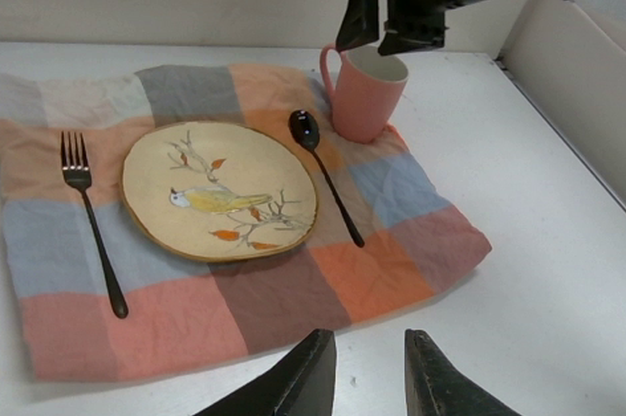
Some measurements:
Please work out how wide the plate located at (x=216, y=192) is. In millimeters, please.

~192 millimeters

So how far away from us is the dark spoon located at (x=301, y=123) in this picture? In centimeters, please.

~63.3 centimeters

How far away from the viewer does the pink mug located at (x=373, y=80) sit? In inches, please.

~23.6 inches

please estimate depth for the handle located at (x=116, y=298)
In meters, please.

~0.438 meters

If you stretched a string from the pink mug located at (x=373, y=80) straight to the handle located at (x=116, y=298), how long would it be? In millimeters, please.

~366 millimeters

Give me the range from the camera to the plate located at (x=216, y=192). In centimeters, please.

~54.2 centimeters

